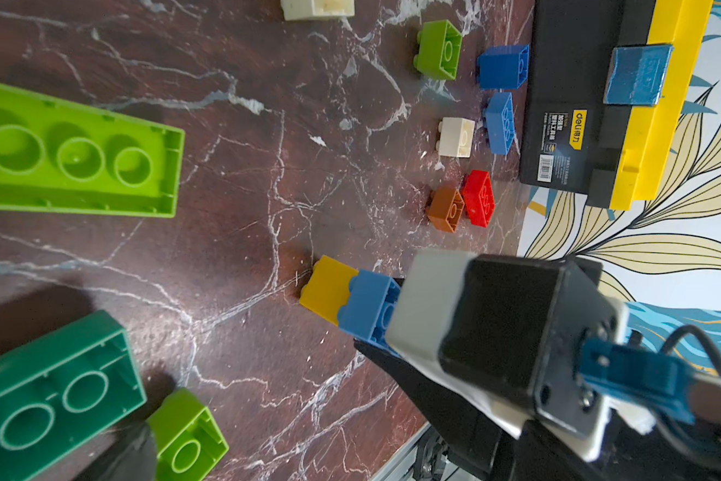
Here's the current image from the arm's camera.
closer to the fingertips — the orange brick located at <445, 208> or the yellow brick located at <326, 288>?
Answer:
The yellow brick.
Relative to the camera, is the orange brick located at <445, 208> closer or farther than the blue brick located at <371, 308>?
Answer:
Farther.
Is the gripper's aim off from the blue brick located at <371, 308> by more than 2 inches?
Answer:
No.
